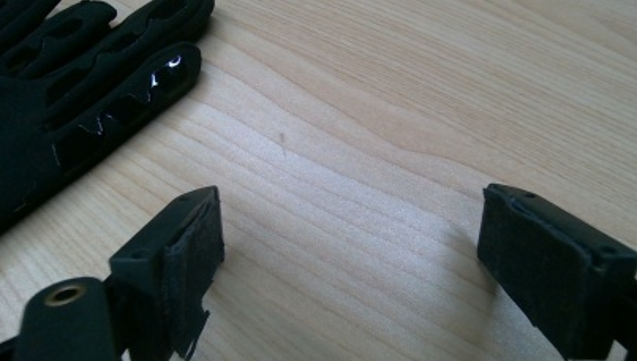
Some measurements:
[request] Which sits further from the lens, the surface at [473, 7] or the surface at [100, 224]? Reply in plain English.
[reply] The surface at [473, 7] lies farther out.
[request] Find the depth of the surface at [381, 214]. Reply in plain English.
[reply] Depth: 11.0 cm.
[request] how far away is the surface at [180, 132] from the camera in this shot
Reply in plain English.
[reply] The surface at [180, 132] sits about 12.6 cm away.
